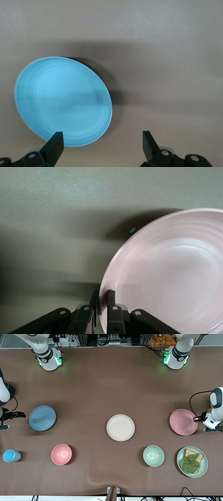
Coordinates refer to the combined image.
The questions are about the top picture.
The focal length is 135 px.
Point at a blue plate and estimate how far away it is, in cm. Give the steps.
Location: (62, 101)
Edge pixels: (15, 87), (111, 115)
Span in the image = sqrt((111 - 15)^2 + (115 - 87)^2) = 100 px
True span: about 20.5 cm
Distance = focal length * true span / span in the image = 135 * 20.5 / 100 = 27.7 cm
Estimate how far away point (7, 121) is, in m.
0.322
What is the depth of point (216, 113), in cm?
25.9
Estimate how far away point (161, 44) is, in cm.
23.0
